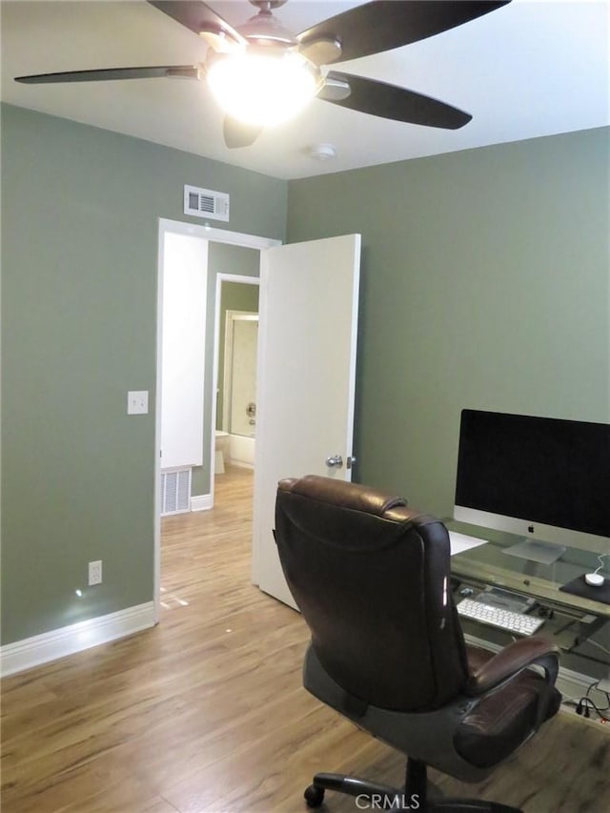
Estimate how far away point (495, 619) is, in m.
2.086
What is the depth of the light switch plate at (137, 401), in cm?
313.1
